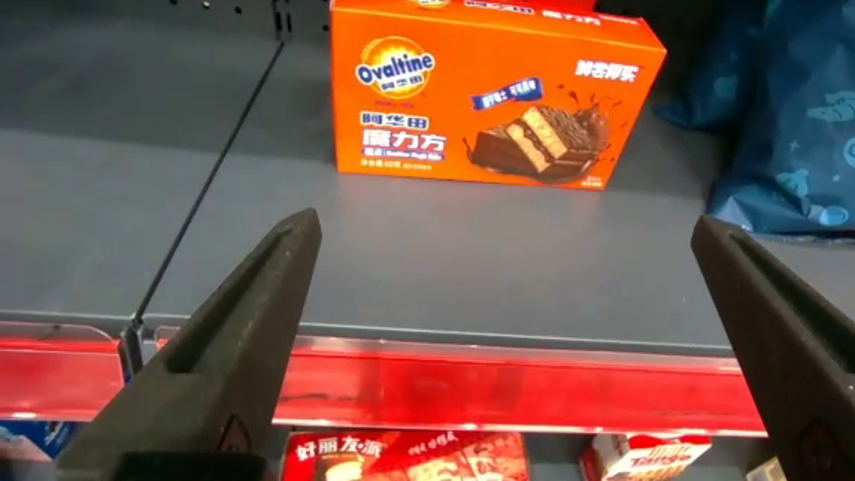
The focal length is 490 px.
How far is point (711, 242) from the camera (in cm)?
11.3
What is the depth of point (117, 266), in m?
0.233
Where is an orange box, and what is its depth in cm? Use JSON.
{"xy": [488, 87], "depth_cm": 27.3}
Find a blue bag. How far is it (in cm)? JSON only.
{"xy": [843, 162], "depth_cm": 28.9}
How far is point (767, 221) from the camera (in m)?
0.321
